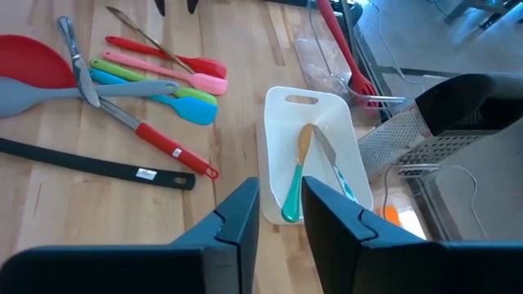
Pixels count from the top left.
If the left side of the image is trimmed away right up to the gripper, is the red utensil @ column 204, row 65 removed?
yes
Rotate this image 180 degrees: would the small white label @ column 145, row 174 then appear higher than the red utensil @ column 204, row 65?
yes
